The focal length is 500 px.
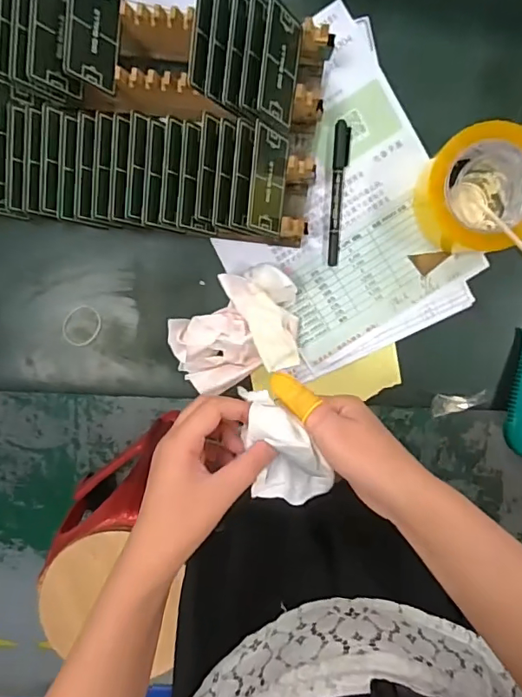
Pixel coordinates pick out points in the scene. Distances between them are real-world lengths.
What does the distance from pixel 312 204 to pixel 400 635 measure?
15.62 inches

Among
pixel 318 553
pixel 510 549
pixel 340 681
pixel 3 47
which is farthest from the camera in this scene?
pixel 318 553

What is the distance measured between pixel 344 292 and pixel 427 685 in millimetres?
343

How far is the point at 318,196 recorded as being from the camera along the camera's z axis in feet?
1.670

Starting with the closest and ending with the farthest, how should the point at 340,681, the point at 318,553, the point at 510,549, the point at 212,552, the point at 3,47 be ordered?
the point at 510,549, the point at 340,681, the point at 3,47, the point at 318,553, the point at 212,552

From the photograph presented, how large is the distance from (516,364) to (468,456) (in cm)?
80.1

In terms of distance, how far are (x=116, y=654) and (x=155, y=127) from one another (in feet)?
1.246

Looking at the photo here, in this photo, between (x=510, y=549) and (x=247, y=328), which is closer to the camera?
(x=510, y=549)

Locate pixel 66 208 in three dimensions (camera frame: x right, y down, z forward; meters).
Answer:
(-0.159, -0.113, 0.408)

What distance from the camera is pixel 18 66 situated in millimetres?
398

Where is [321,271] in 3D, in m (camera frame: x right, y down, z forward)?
(0.062, -0.078, 0.516)

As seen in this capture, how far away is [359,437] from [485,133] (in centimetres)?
29.6

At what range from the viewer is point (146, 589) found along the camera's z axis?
1.020 ft

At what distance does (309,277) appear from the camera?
51.8cm

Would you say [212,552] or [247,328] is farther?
[212,552]

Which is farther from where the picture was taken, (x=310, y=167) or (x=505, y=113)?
(x=505, y=113)

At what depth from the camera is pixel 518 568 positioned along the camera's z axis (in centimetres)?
30.2

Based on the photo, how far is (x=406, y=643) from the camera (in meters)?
0.378

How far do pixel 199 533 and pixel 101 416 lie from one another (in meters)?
1.050

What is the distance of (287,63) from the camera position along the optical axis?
42.9 cm

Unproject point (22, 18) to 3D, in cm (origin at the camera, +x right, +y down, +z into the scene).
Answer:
(-18.4, -25.4, 39.3)

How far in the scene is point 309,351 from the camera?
52.3cm

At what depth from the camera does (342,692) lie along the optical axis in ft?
1.123
